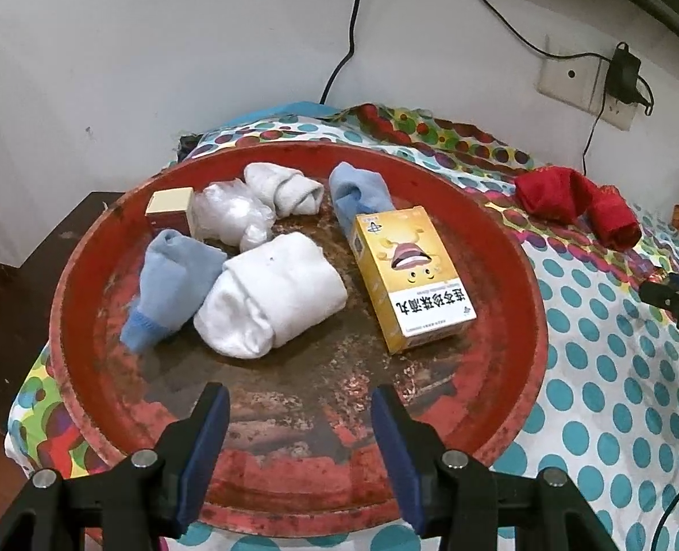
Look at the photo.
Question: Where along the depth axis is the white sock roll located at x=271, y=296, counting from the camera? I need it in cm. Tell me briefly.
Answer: Roughly 17.8cm.

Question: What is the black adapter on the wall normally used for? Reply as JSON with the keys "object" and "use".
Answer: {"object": "black adapter", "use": "supplying power to an electrical device from a wall outlet"}

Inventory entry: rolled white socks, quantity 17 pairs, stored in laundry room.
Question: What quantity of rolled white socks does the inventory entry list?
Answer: The entry lists 17 pairs of rolled white socks.

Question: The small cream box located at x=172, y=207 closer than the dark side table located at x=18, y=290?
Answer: Yes

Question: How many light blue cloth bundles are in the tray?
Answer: Two light blue bundles

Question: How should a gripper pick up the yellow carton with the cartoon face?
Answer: Grip its sides gently, without crushing it

